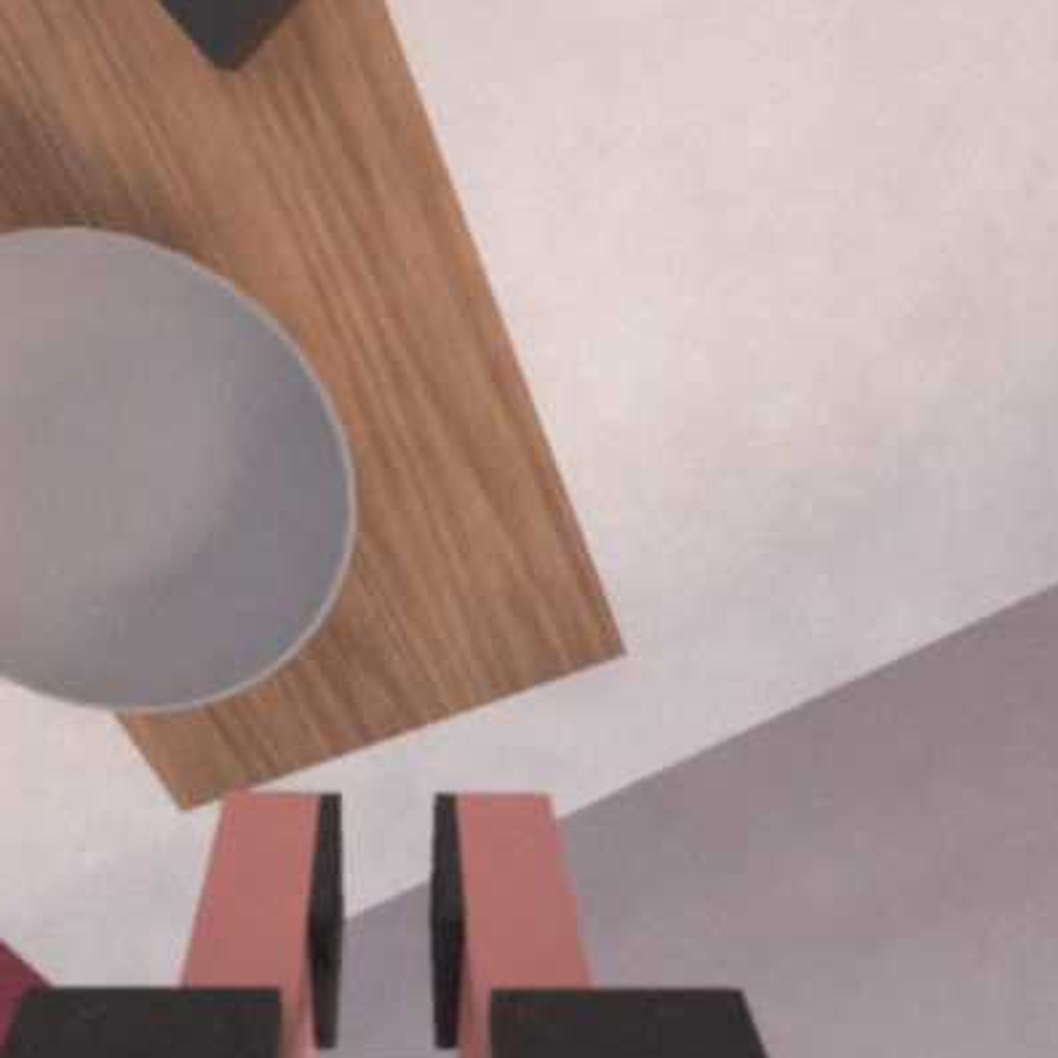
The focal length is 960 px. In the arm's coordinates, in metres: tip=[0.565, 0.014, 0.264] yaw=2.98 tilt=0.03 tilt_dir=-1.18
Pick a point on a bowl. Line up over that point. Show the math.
Bowl: at (100, 468)
Where the gripper would land: (404, 339)
Gap right in the image ≈ -0.119 m
Gap up in the image ≈ -0.052 m
Image right, in the arm's axes = (cos(yaw), sin(yaw)) = (cos(2.98), sin(2.98)) = (-0.987, 0.161)
Image up, in the arm's axes = (-sin(yaw), cos(yaw)) = (-0.161, -0.987)
Move = gap right × image right + gap up × image up = -0.119 × (-0.987, 0.161) + (-0.052) × (-0.161, -0.987) = (0.126, 0.032) m
New position = tip + move = (0.565, 0.014) + (0.126, 0.032) = (0.691, 0.046) m
Length of the move = √(0.126² + 0.032²) = 0.130 m
Already lined up (within 0.02 m)? 0.130 ≥ 0.02, so no
